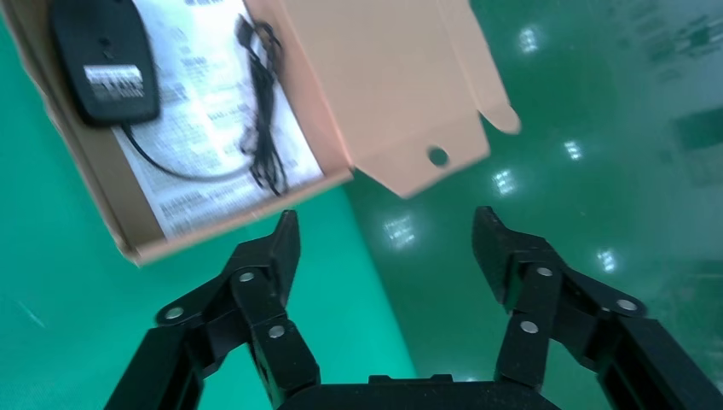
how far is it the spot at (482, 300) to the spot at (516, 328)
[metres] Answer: Somewhere around 0.403 metres.
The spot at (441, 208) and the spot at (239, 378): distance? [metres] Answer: I'd say 0.282 metres.
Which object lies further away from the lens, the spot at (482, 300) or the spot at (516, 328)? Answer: The spot at (482, 300) is further.
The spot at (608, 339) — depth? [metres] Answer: Depth: 0.096 metres.
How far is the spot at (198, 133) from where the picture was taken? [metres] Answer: It's roughly 0.308 metres from the lens.
